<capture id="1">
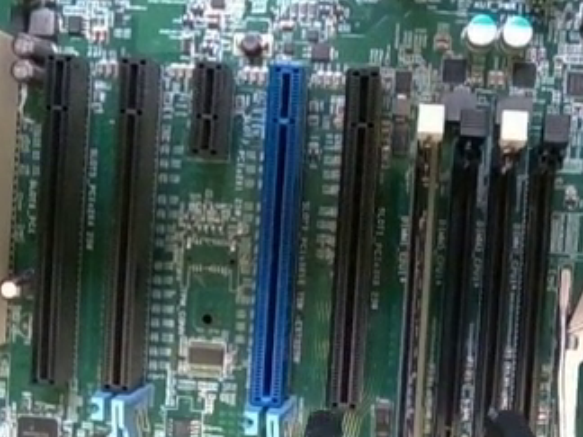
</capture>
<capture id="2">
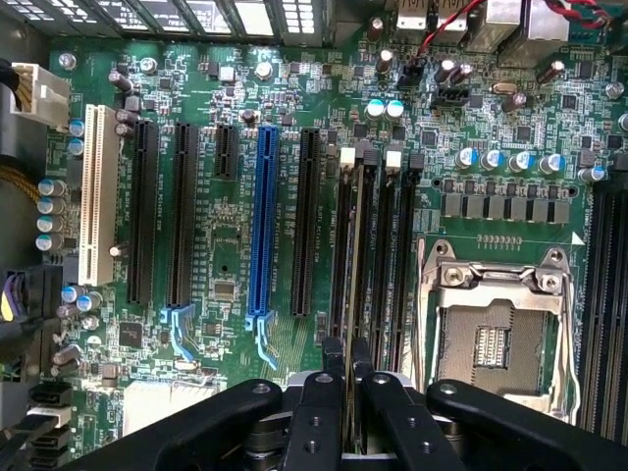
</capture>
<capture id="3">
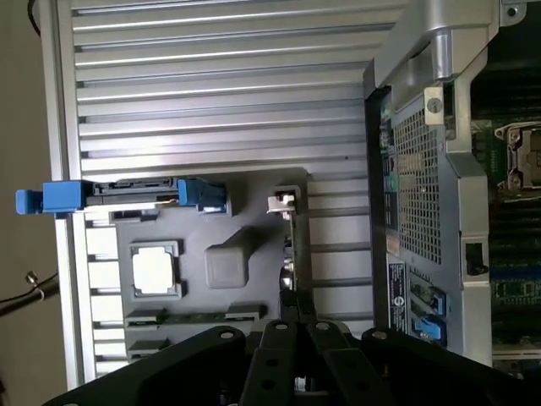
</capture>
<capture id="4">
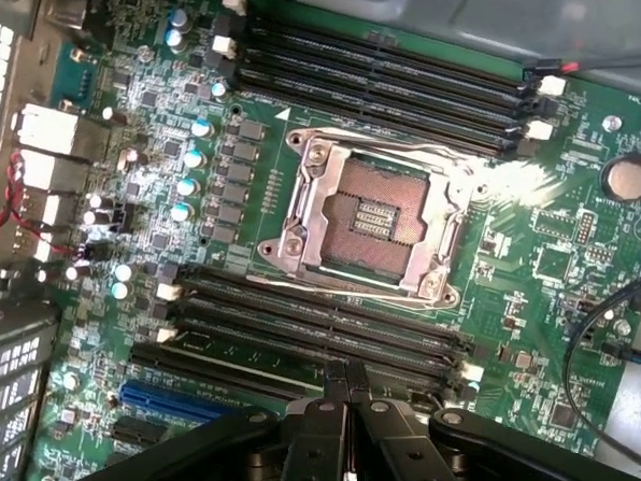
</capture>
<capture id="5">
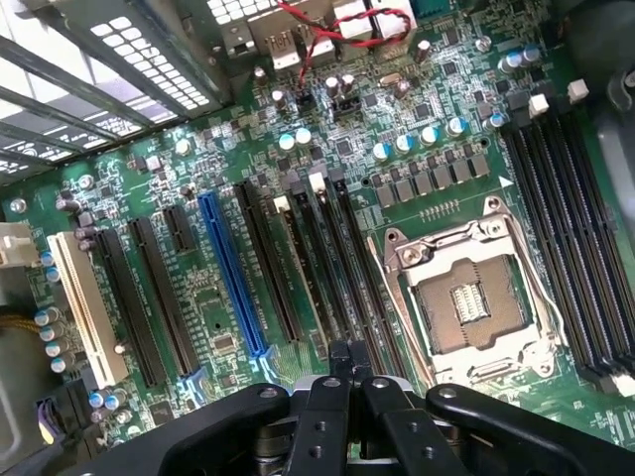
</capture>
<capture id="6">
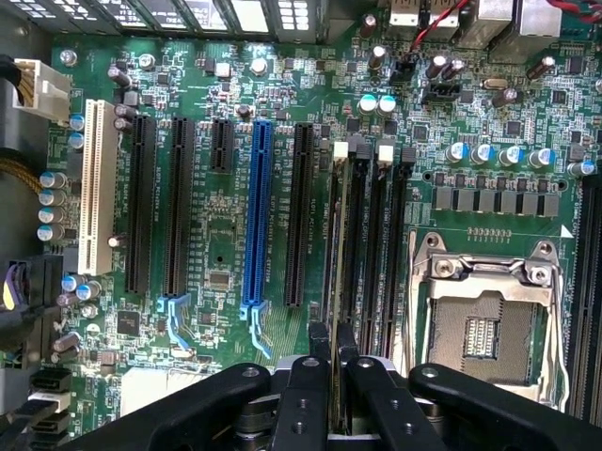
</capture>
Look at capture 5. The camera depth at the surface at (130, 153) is 215mm.
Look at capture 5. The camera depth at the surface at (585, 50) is 193mm.
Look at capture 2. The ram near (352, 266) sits 186mm from the camera.
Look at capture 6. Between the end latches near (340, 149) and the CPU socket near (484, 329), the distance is 115mm.
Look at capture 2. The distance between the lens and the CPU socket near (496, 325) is 188mm.
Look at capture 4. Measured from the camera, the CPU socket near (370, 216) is 208mm away.
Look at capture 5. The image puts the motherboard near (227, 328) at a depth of 217mm.
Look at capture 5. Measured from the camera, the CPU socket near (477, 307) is 209mm away.
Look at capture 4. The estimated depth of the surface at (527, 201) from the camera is 208mm.
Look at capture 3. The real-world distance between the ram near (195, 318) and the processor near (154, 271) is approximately 68mm.
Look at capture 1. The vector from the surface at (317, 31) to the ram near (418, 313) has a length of 82mm.
